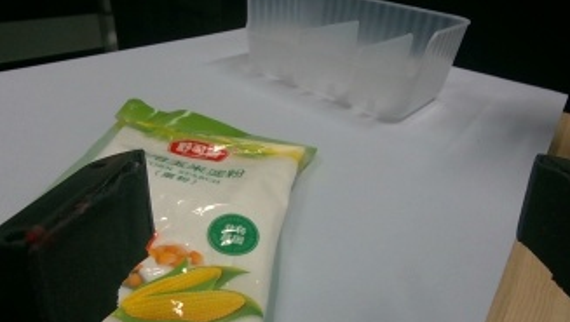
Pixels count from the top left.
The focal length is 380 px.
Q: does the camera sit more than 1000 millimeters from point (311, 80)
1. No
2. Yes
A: 1
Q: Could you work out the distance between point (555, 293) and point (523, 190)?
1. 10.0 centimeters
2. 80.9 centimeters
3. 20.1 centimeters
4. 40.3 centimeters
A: 1
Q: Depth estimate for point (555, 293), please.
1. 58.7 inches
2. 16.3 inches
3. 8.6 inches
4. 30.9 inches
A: 3
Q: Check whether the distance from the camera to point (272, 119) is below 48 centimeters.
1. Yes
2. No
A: 1
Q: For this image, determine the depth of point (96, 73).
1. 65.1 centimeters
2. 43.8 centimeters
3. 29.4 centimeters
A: 2
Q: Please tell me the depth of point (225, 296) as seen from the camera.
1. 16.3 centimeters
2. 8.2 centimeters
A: 1
